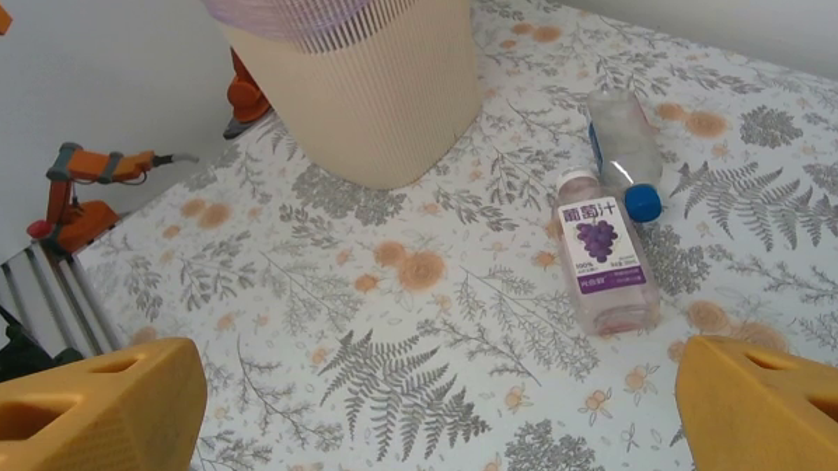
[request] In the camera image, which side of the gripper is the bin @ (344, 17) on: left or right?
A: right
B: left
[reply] B
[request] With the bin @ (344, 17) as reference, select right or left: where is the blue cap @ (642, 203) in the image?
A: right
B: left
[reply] A
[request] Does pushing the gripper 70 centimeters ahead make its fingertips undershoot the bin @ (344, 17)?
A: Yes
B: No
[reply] B
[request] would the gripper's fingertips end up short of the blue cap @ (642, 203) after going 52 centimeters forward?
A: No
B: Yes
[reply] A
